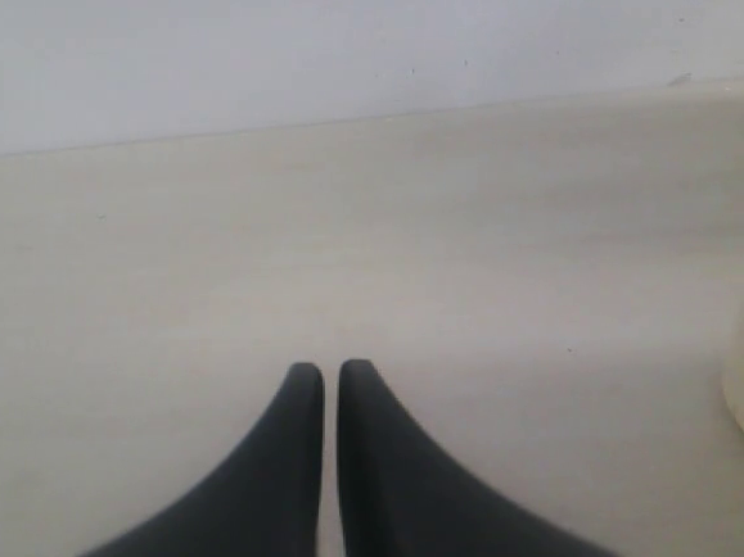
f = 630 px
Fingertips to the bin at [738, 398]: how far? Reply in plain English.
From the fingertips, the distance to the bin at [738, 398] comes to 279 millimeters.

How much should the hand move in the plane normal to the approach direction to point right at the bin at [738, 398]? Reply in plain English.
The sideways and vertical offset from the gripper's axis to the bin at [738, 398] is 198 millimeters to the right and 98 millimeters down.

